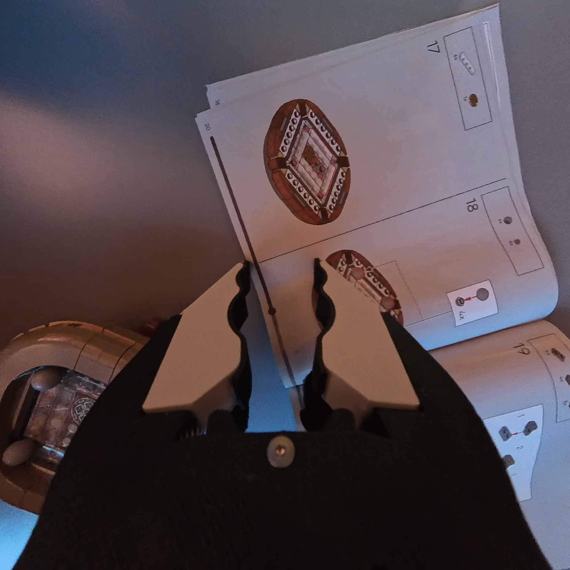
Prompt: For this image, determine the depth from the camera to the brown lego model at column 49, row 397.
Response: Around 11.6 centimetres

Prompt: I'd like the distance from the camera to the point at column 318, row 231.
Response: Around 15.2 centimetres

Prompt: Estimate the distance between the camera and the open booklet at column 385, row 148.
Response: Around 14.7 centimetres

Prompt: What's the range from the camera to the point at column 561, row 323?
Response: Around 16.0 centimetres

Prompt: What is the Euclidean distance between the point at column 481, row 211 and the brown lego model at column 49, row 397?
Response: Around 25.8 centimetres

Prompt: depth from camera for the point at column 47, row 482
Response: Around 11.6 centimetres

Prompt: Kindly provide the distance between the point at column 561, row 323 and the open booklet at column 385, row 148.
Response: Around 16.5 centimetres

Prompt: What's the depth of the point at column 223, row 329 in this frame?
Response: Around 8.6 centimetres

